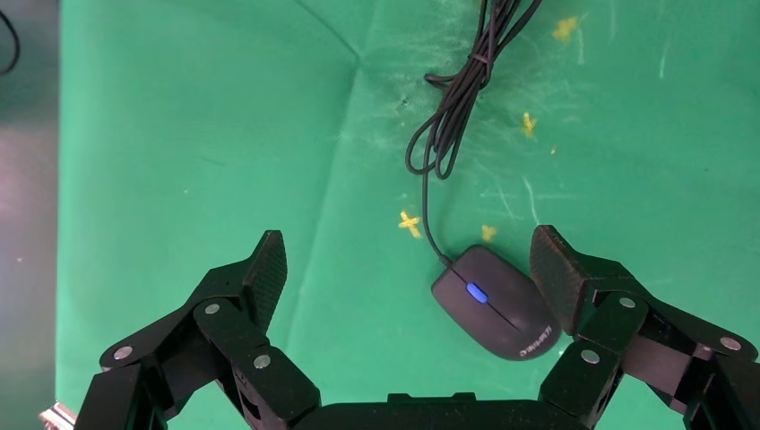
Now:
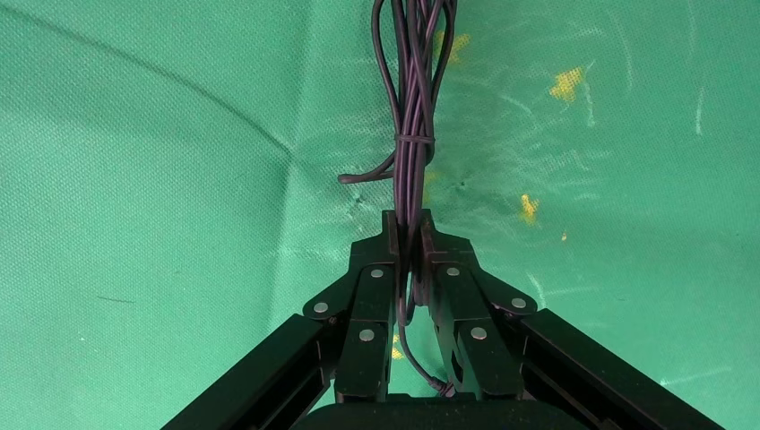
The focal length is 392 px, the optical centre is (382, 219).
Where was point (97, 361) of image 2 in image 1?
[193, 211]
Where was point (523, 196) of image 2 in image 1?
[525, 114]
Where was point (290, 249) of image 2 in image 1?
[349, 135]
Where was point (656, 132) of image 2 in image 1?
[629, 73]
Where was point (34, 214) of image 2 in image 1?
[167, 86]
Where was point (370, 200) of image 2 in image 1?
[412, 102]
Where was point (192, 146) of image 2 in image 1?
[288, 45]
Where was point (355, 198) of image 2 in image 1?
[402, 99]
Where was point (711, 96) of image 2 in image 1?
[672, 49]
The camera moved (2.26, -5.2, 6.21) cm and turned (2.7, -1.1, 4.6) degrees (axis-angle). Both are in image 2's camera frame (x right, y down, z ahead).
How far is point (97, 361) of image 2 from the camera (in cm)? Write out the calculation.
Same point in image 1: (193, 211)
Lens distortion: small
With the camera's turn undone = (193, 211) rotated by (-2.7, 1.1, -4.6) degrees = (203, 244)
Parallax in y = 244 − 361 = -117 px
Pixels from centre = 244 − 219 = 25 px
Depth = (focal length × move down − pixels from centre × move ahead) / parallax = (392 × (-5.2) − 25 × 6.21) / (-117) = (-2038.4 − 155.25) / (-117) = -2193.65 / (-117) = 18.7 cm
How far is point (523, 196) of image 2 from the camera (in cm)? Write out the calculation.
Same point in image 1: (525, 114)
Lens distortion: small
With the camera's turn undone = (525, 114) rotated by (-2.7, 1.1, -4.6) degrees = (524, 122)
Parallax in y = 122 − 196 = -74 px
Pixels from centre = 122 − 219 = -97 px
Depth = (focal length × move down − pixels from centre × move ahead) / parallax = (392 × (-5.2) − (-97) × 6.21) / (-74) = (-2038.4 − (-602.37)) / (-74) = -1436.03 / (-74) = 19.4 cm
